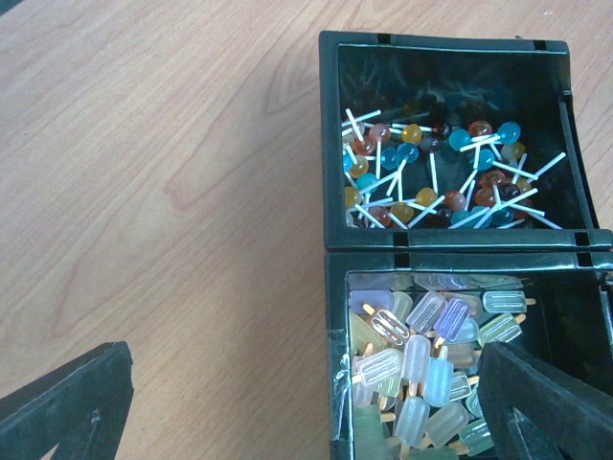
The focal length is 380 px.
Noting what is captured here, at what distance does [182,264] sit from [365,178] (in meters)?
0.131

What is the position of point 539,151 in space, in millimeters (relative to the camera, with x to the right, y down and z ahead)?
(159, -54, 250)

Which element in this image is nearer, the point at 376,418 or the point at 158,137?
the point at 376,418

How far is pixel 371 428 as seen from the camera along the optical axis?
8.29 inches

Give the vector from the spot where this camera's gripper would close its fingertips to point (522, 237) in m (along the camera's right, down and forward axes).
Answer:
(0.103, -0.032, 0.080)

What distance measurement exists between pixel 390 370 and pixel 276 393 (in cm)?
6.9

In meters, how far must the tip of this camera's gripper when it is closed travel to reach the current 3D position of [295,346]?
0.141

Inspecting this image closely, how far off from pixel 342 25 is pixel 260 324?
0.238 m

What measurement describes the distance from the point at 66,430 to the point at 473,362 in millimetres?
224

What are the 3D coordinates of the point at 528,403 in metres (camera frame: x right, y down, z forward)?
(0.045, 0.034, 0.074)

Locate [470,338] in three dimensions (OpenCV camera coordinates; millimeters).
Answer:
(106, 67, 234)

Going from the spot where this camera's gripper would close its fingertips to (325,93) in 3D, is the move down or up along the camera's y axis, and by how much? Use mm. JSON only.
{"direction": "up", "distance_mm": 104}

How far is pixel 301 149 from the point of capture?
0.872ft

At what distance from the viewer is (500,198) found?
246 millimetres

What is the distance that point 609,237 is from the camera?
0.178 meters

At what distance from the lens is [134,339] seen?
22.6cm

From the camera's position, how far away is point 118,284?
233 mm

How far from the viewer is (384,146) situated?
262mm

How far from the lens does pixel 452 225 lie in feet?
0.790

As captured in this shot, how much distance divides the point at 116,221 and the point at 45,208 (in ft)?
0.154

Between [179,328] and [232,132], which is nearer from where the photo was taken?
[179,328]

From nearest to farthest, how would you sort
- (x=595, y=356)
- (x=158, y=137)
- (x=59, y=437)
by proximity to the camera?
1. (x=59, y=437)
2. (x=595, y=356)
3. (x=158, y=137)

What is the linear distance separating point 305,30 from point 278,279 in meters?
0.196

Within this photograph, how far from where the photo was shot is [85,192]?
9.69 inches

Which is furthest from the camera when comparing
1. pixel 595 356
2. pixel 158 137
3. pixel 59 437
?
pixel 158 137

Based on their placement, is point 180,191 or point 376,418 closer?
point 376,418

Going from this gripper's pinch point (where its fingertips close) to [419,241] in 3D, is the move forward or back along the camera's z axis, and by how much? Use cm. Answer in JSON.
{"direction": "forward", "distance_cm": 7.6}
